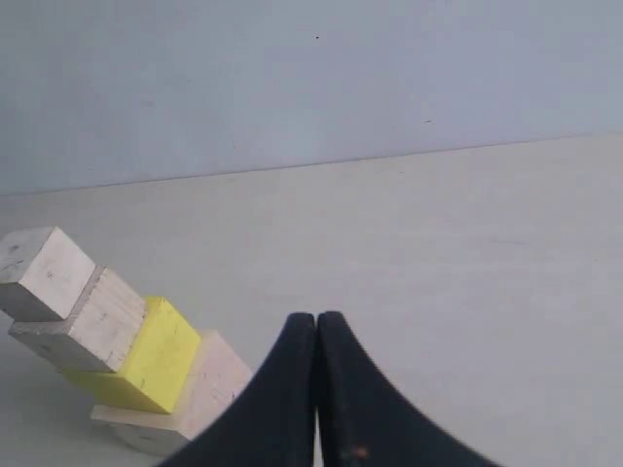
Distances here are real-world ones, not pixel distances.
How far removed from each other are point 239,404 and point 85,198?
0.75 m

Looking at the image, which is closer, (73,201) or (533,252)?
(533,252)

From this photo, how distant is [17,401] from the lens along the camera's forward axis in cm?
50.2

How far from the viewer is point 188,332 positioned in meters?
0.36

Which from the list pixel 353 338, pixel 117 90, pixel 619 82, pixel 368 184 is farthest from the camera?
pixel 117 90

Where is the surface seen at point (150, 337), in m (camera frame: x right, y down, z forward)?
(-0.107, 0.083, 0.326)

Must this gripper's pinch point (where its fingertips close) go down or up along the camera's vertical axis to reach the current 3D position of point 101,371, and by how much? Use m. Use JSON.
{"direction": "down", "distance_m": 0.066}

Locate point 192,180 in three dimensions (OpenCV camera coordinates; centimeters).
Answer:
(-16.8, -4.8, 68.7)

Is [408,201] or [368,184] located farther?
[368,184]

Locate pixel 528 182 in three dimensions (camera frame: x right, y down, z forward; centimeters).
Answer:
(22.1, -3.2, 49.0)

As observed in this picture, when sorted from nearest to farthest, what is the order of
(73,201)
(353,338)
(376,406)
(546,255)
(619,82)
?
(376,406), (353,338), (546,255), (619,82), (73,201)

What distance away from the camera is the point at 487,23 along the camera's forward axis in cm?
45.0

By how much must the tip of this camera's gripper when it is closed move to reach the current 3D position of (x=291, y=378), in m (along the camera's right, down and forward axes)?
(-0.005, -0.004, -0.035)

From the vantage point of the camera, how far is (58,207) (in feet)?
2.46

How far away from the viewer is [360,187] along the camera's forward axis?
56.4 centimetres

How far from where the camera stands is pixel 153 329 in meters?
0.33

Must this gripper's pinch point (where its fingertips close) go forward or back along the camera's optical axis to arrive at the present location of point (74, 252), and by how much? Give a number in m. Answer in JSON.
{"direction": "forward", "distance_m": 0.170}

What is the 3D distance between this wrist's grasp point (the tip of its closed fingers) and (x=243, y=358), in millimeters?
351

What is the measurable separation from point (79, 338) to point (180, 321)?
8.8cm

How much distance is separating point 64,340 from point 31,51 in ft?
1.50

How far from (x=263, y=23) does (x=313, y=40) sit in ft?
0.18

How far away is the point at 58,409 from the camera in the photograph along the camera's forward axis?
478 millimetres

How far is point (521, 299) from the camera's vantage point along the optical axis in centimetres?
40.5

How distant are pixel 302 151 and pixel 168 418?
14.44 inches

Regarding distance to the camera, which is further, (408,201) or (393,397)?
(408,201)

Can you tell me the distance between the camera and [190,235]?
0.60 metres

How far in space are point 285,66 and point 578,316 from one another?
370 mm
